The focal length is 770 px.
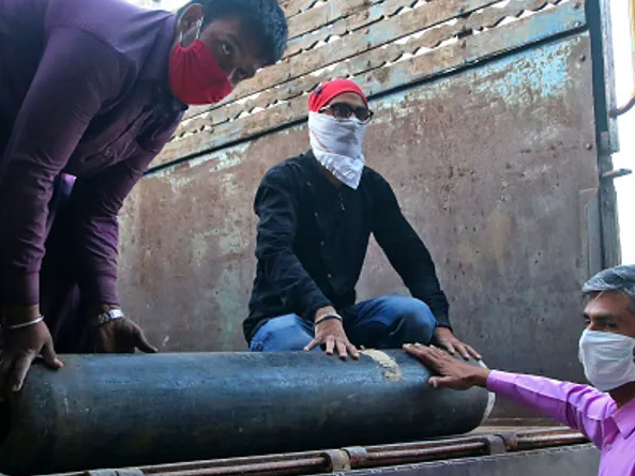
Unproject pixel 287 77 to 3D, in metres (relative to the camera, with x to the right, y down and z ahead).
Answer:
(-0.16, -0.87, 4.20)

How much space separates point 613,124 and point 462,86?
26.7 inches

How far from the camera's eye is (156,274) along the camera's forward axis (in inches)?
189

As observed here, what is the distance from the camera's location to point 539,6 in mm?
3167

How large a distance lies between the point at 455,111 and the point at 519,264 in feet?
2.44

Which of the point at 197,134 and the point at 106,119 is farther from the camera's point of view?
the point at 197,134

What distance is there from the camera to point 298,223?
2755mm

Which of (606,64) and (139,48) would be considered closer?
(139,48)

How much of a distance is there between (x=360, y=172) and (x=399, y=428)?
109 cm

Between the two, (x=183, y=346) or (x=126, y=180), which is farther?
(x=183, y=346)

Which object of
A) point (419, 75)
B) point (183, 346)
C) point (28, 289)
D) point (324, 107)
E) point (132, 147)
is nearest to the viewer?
point (28, 289)

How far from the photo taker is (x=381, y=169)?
143 inches

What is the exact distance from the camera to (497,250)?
3204 mm

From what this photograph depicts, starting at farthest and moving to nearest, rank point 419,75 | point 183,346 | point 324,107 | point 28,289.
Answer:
point 183,346 → point 419,75 → point 324,107 → point 28,289

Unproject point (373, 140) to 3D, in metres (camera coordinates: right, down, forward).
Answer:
(0.26, -0.46, 3.69)

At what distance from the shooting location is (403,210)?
3.53 metres

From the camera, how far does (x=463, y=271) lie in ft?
10.8

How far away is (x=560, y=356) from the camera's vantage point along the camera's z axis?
117 inches

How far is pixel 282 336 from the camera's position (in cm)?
239

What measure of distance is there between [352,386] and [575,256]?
142 centimetres

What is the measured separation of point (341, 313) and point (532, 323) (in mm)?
863

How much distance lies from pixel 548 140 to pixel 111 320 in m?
1.91

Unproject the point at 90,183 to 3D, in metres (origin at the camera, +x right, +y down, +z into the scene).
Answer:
(-0.63, -0.15, 2.13)
